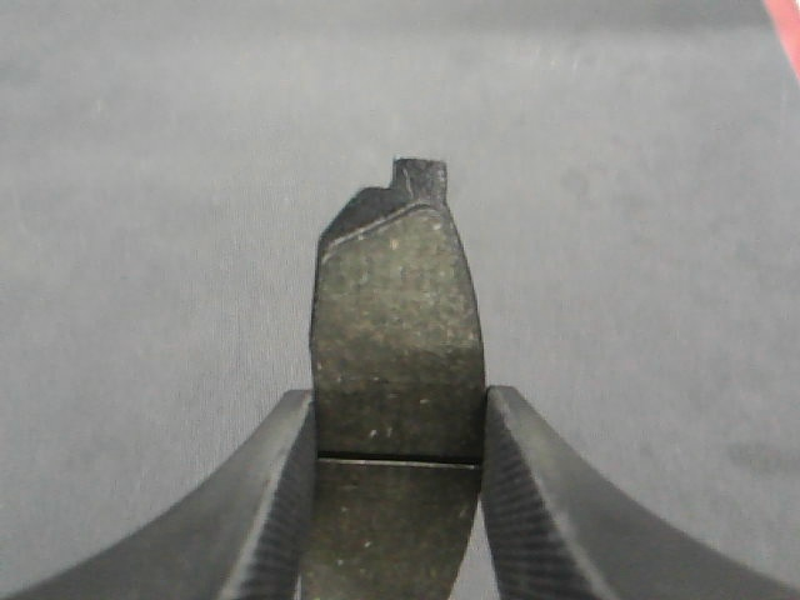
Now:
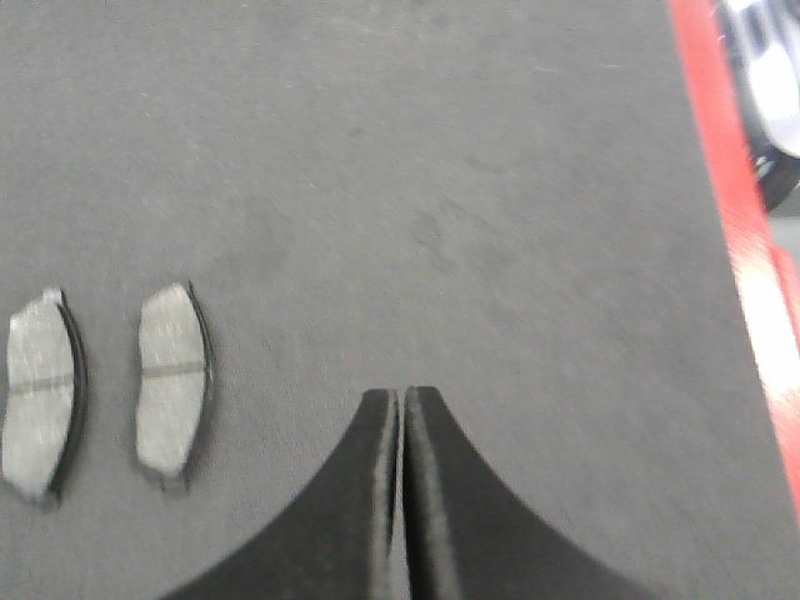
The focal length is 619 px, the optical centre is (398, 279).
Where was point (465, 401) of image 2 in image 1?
[607, 295]
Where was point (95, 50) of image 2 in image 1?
[332, 69]
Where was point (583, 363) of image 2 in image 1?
[716, 278]
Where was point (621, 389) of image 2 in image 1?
[754, 299]
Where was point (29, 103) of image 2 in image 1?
[284, 95]
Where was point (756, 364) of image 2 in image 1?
out of view
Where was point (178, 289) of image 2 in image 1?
hidden
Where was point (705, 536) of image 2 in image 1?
out of view
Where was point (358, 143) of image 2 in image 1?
[521, 126]
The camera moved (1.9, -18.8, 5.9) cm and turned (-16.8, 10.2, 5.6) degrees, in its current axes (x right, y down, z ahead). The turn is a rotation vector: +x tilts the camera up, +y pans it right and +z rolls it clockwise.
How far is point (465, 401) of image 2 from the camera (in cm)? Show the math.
Match in image 1: (607, 295)
Lens distortion: small
With the camera's turn undone = (607, 295) rotated by (16.8, -10.2, -5.6) degrees = (487, 97)
Parallax in y = 97 - 401 = -304 px
Pixels from centre = 97 - 279 = -182 px
Depth = (focal length · move down - pixels from centre · move ahead) / parallax = (619 · (-18.8) - (-182) · 5.9) / (-304) = (-11637.2 - (-1073.8)) / (-304) = -10563.4 / (-304) = 34.7 cm
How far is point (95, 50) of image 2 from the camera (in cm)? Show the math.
Match in image 1: (332, 69)
Lens distortion: small
With the camera's turn undone = (332, 69) rotated by (16.8, -10.2, -5.6) degrees = (160, -163)
Parallax in y = -163 - 50 = -213 px
Pixels from centre = -163 - 279 = -442 px
Depth = (focal length · move down - pixels from centre · move ahead) / parallax = (619 · (-18.8) - (-442) · 5.9) / (-213) = (-11637.2 - (-2607.8)) / (-213) = -9029.4 / (-213) = 42.4 cm
